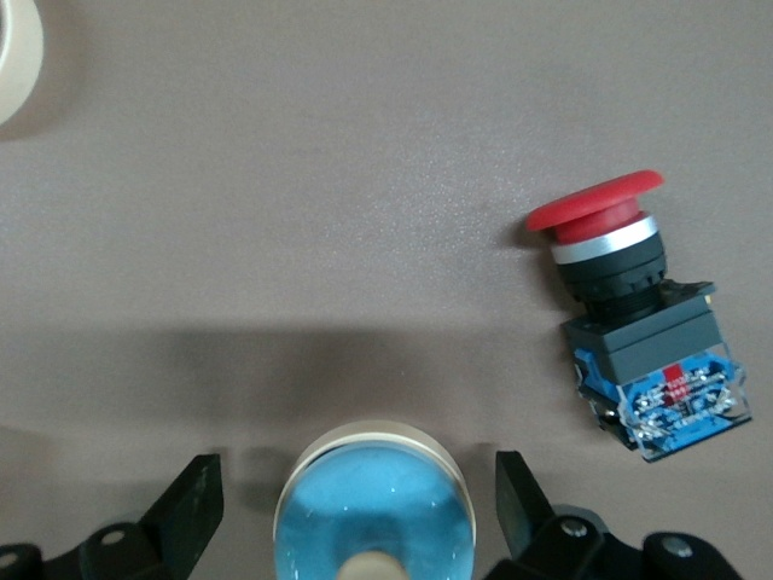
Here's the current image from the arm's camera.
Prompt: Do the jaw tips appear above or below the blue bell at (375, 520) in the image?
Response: Above

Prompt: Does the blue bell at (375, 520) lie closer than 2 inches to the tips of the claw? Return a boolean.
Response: True

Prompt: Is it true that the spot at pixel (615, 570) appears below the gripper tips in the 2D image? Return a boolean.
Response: True

